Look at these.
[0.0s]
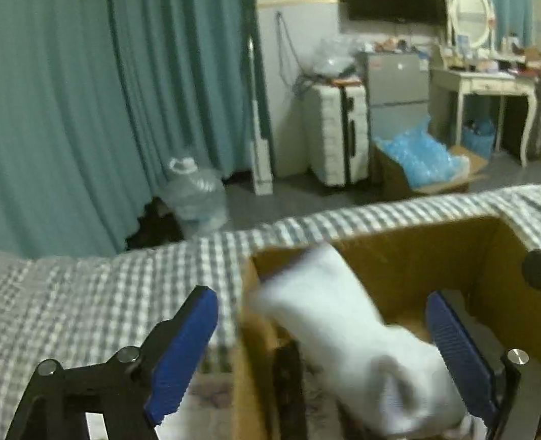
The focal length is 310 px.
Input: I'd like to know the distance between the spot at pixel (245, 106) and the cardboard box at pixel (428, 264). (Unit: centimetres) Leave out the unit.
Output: 185.4
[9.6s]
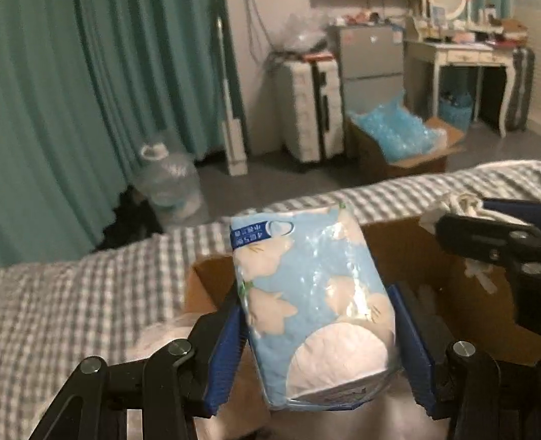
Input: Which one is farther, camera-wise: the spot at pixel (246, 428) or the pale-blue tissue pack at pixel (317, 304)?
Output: spot at pixel (246, 428)
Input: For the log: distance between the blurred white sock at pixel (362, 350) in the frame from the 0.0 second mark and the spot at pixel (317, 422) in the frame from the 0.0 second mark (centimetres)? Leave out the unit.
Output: 5.2
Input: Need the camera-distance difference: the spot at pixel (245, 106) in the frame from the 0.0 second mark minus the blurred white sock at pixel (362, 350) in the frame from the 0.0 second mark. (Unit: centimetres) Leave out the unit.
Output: 176.8
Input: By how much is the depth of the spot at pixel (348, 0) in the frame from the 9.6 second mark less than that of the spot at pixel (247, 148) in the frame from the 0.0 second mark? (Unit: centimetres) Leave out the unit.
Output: 49.6
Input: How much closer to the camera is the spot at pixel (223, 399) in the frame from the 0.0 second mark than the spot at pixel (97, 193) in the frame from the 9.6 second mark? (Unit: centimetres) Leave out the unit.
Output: 130.4
